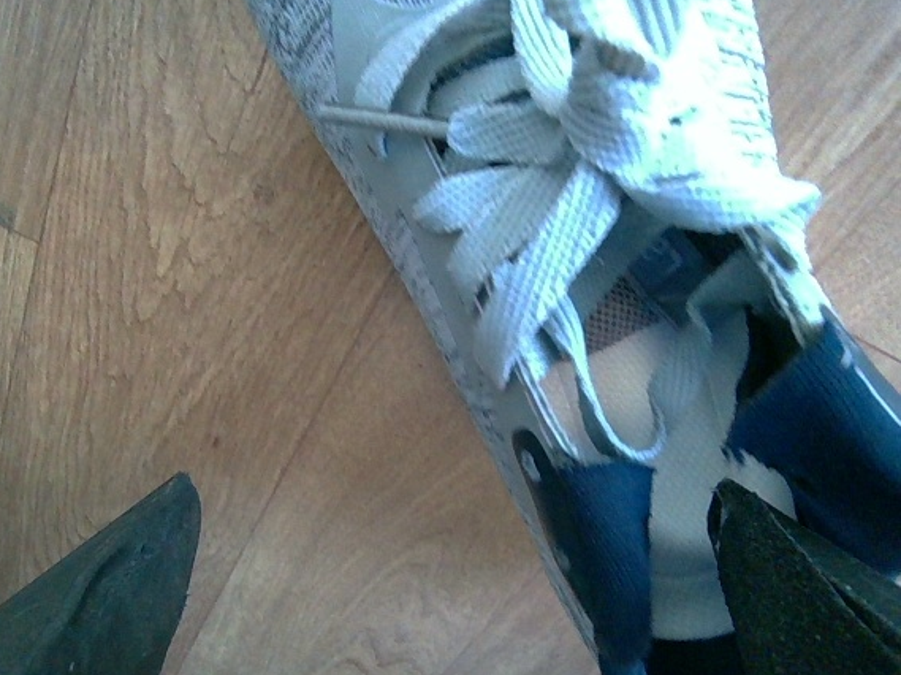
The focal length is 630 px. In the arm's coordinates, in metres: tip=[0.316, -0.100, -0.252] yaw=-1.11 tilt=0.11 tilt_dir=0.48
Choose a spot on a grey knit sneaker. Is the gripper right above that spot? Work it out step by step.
Grey knit sneaker: at (550, 144)
Spot straight below the gripper: (421, 297)
Offset right in the image ≈ 0.010 m
Offset up in the image ≈ 0.054 m
Image right, in the arm's axes = (cos(yaw), sin(yaw)) = (cos(-1.11), sin(-1.11)) = (0.445, -0.896)
Image up, in the arm's axes = (-sin(yaw), cos(yaw)) = (0.896, 0.445)
Move = offset right × image right + offset up × image up = 0.010 × (0.445, -0.896) + 0.054 × (0.896, 0.445) = (0.053, 0.015) m
Goal = tip + move = (0.316, -0.100) + (0.053, 0.015) = (0.369, -0.085) m
Distance to move = √(0.053² + 0.015²) = 0.055 m
Lined up (within 0.02 m)? 0.055 ≥ 0.02, so no
